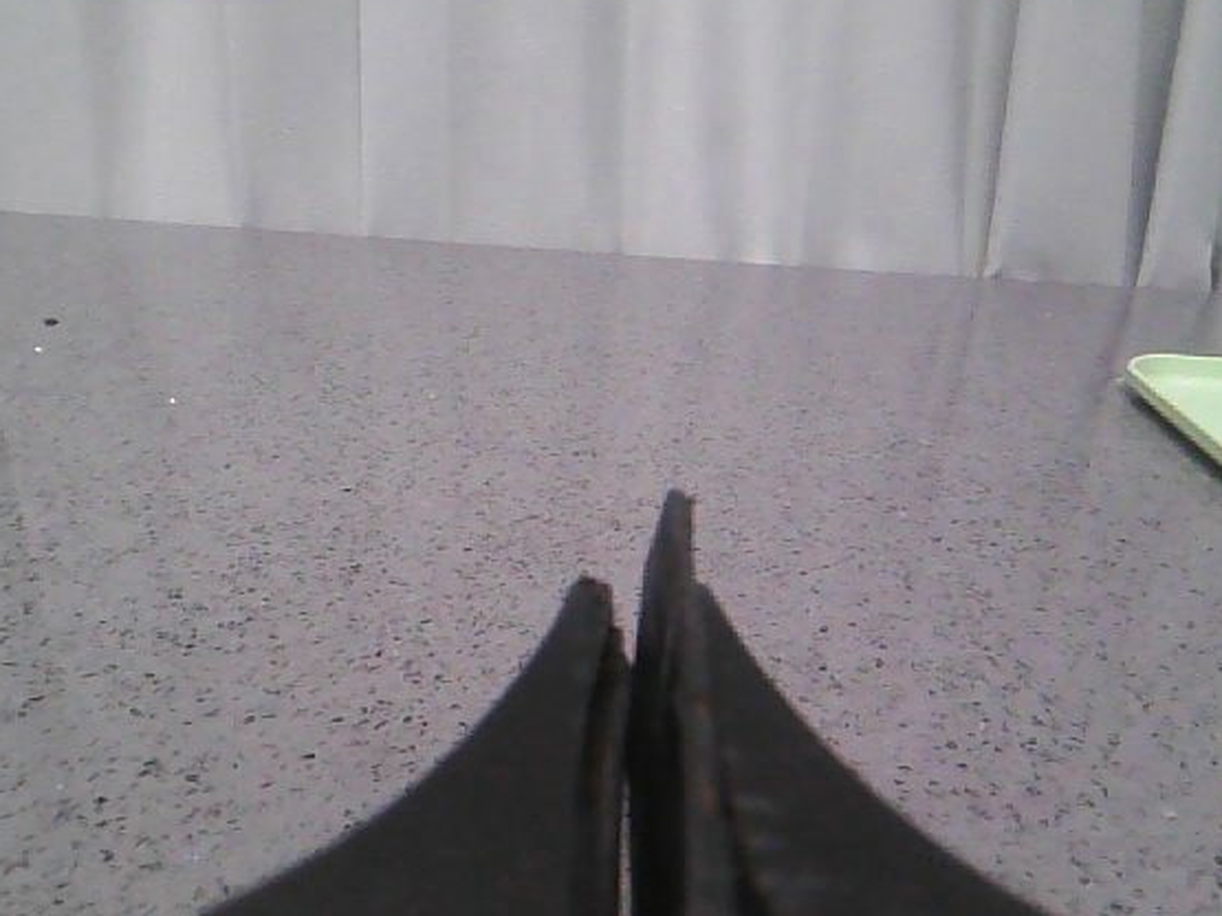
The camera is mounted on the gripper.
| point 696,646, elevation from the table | 11.0 cm |
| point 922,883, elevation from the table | 11.6 cm |
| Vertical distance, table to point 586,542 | 0.0 cm |
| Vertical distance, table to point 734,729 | 11.1 cm |
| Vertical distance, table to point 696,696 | 11.1 cm |
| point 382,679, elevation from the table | 0.0 cm |
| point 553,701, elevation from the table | 10.9 cm |
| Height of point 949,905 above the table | 11.6 cm |
